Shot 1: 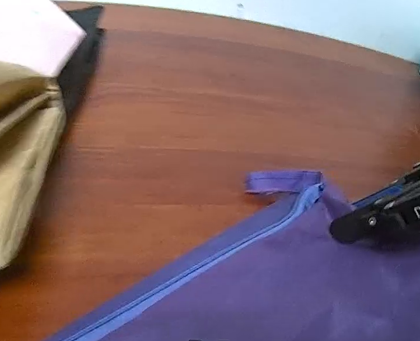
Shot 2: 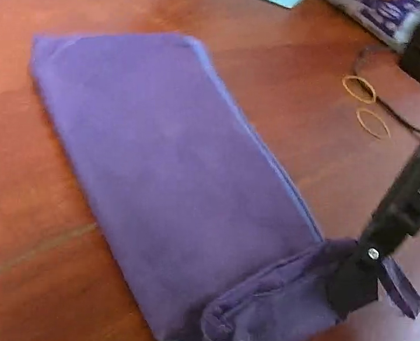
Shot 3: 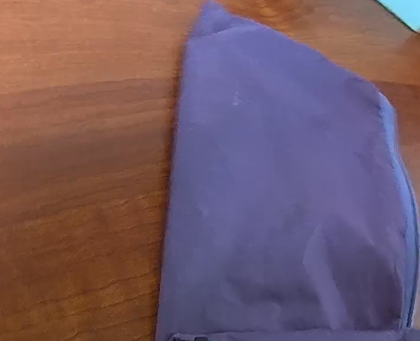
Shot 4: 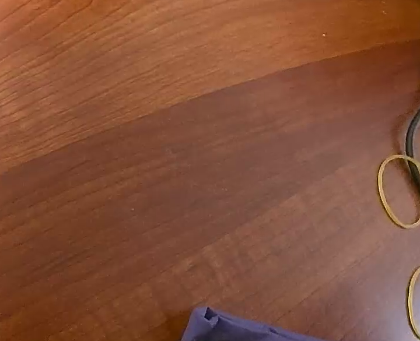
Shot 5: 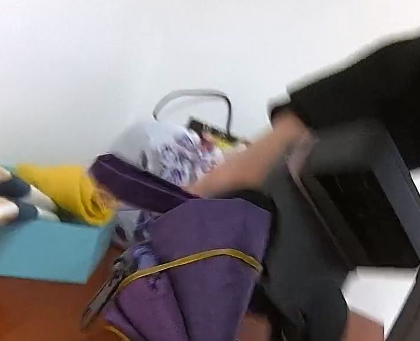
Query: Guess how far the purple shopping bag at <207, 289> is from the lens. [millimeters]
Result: 114 mm
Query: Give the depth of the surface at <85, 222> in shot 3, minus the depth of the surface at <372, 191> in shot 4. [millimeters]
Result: -79 mm
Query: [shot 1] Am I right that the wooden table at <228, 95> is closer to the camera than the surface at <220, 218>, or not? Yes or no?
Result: No
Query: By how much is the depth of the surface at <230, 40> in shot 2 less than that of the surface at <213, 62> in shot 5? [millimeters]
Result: 432 mm
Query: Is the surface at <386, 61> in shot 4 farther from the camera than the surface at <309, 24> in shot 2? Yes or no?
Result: No
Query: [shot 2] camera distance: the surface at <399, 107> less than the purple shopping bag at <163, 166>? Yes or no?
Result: No
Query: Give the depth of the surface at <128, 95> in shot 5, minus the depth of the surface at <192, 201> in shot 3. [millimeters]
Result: 741 mm
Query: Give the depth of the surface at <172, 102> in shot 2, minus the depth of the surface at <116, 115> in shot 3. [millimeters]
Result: 135 mm
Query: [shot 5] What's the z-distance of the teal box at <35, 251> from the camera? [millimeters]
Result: 530 mm
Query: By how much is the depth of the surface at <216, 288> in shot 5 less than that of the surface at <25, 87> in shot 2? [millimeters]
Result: 175 mm
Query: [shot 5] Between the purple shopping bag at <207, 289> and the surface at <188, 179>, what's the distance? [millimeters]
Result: 520 mm
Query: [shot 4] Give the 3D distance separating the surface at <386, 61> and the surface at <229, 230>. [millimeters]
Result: 188 mm
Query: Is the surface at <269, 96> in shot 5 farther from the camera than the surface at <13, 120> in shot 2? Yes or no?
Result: Yes
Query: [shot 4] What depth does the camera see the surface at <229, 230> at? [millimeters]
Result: 186 mm
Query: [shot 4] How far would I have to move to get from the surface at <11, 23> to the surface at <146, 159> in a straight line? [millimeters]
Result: 86 mm
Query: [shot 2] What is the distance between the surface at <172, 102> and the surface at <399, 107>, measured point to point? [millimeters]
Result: 338 mm
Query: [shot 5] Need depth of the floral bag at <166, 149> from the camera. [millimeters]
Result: 631 mm
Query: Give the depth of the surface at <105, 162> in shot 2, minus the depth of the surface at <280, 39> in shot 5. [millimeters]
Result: -573 mm
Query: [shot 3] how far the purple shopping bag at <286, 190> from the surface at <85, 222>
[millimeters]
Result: 103 mm
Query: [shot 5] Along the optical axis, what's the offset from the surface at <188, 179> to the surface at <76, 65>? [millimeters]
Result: 132 mm
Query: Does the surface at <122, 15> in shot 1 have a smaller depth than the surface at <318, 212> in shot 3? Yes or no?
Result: No
